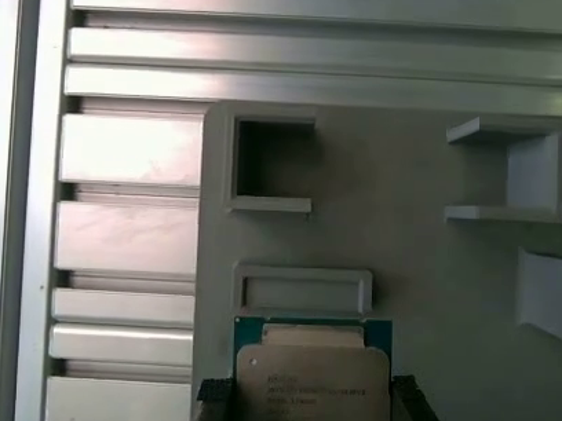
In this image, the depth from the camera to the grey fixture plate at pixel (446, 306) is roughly twenty-four centimetres.
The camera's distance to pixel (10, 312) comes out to twenty-five centimetres.
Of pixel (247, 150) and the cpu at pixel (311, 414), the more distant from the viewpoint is pixel (247, 150).
